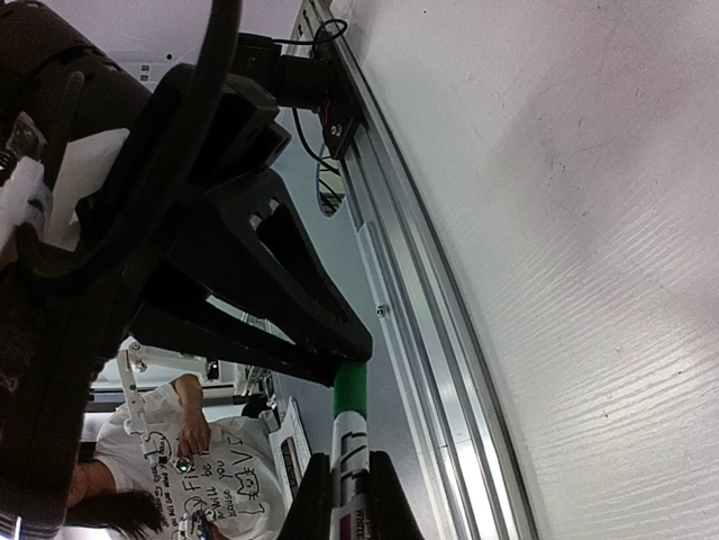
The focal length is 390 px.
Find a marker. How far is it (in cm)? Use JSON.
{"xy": [351, 449], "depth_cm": 9.6}
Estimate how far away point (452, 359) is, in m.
0.257
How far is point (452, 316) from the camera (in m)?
0.257
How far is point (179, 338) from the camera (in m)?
0.115
